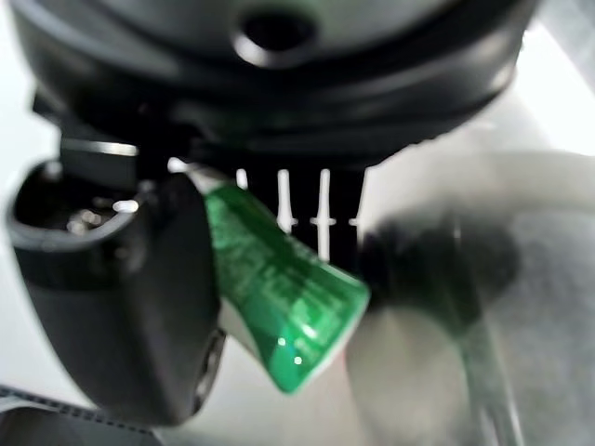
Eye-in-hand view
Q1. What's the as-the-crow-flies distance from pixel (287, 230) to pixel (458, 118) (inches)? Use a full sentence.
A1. The estimated distance from pixel (458, 118) to pixel (287, 230) is 3.0 in.

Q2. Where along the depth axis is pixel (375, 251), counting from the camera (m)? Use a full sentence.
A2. Measured from the camera, pixel (375, 251) is 0.140 m away.

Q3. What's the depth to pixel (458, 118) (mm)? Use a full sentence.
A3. Pixel (458, 118) lies at roughly 62 mm from the camera.

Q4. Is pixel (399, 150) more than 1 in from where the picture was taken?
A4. yes

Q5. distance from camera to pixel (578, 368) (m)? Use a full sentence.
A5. In camera coordinates, pixel (578, 368) has a depth of 0.114 m.

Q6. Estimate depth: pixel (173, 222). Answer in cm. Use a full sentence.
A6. The camera sees pixel (173, 222) at a depth of 6.4 cm.

